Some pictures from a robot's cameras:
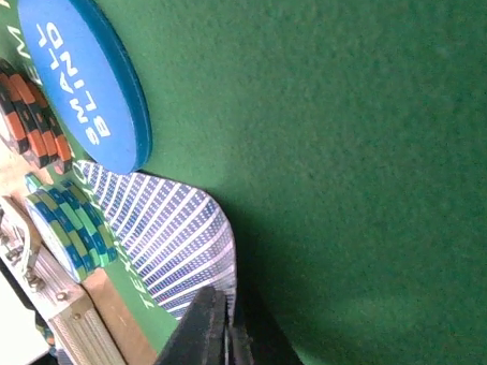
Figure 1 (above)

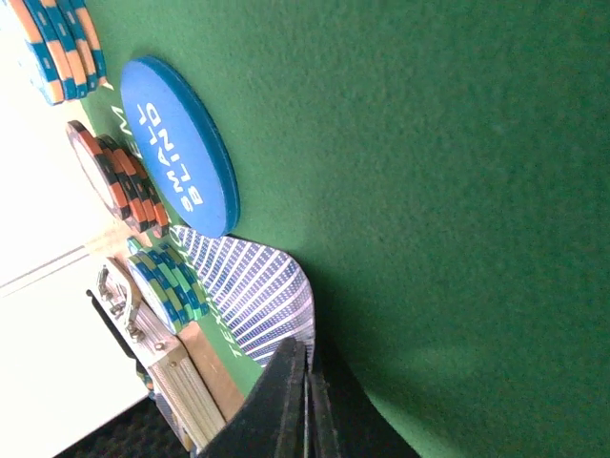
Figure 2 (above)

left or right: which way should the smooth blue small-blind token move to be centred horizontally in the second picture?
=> right
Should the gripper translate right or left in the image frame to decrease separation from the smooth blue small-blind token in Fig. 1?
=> left
